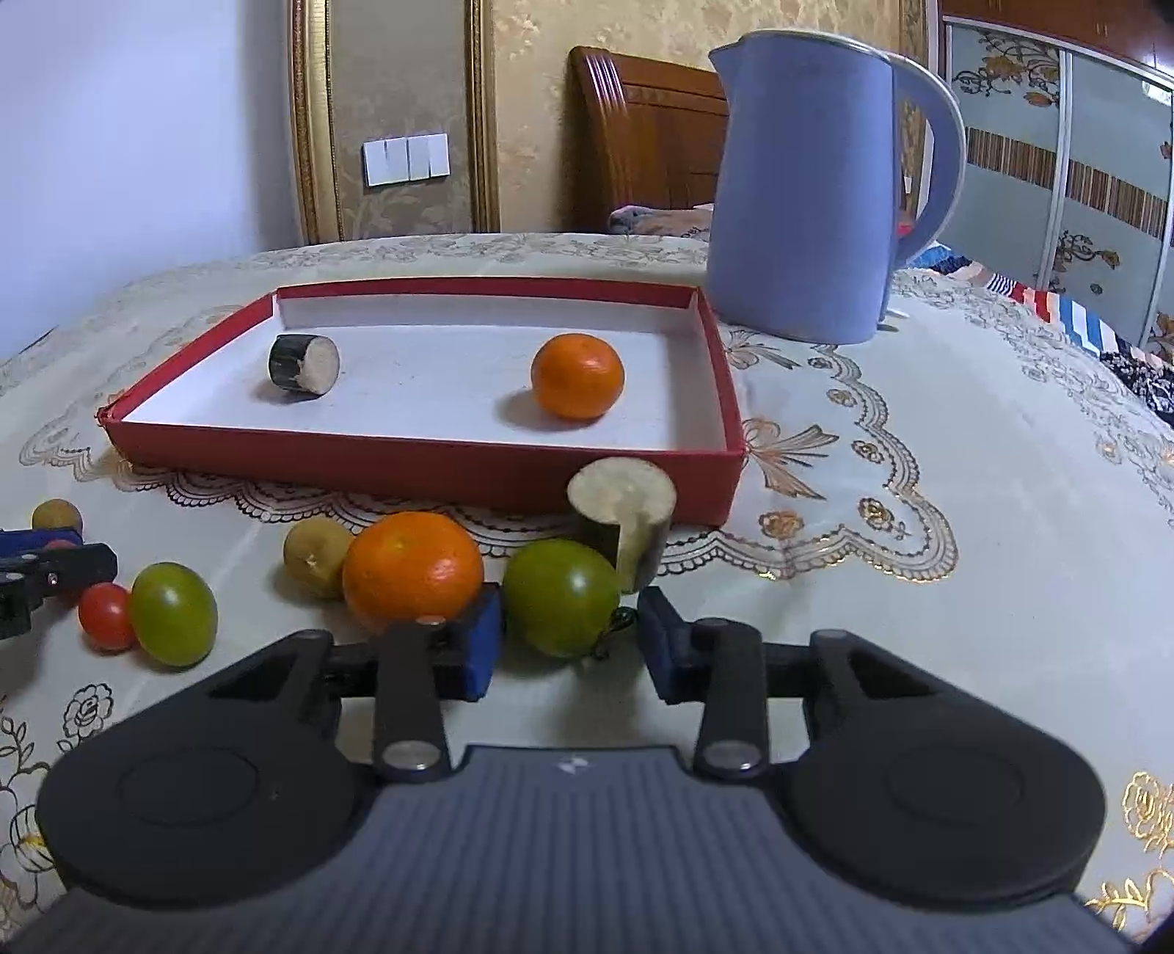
* **the green tomato width across:** 3.3 cm
* **straight-line distance the red tray at (412, 470) to the green tomato at (562, 596):** 9.1 cm
* **range the blue kettle at (804, 191) to the green fruit at (174, 613):** 41.7 cm
* **camera-nearest of the blue kettle and the green fruit:** the green fruit
* **the red tray depth (from camera):** 20.5 cm
* **the green tomato distance from viewpoint:** 14.5 cm
